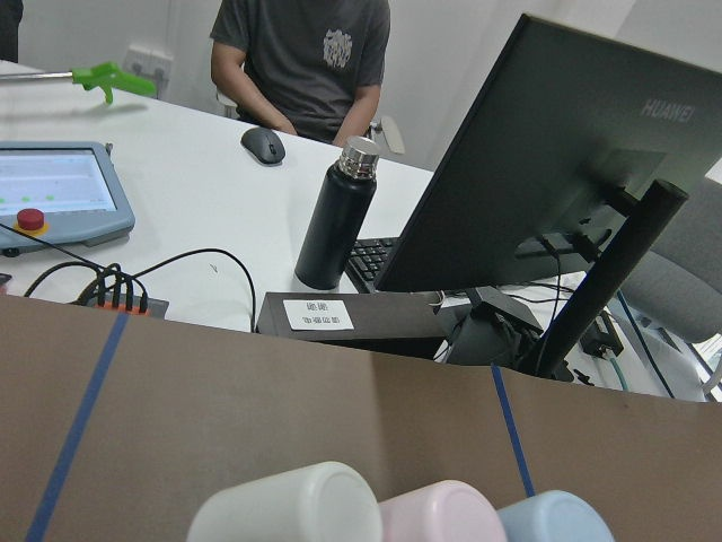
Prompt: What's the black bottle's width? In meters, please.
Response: 0.066 meters.

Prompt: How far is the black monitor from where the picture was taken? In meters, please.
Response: 0.508 meters.

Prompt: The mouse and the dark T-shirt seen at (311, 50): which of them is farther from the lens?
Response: The dark T-shirt.

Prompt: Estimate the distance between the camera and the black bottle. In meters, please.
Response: 0.664 meters.

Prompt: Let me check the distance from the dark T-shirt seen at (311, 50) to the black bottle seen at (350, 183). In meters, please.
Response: 0.944 meters.

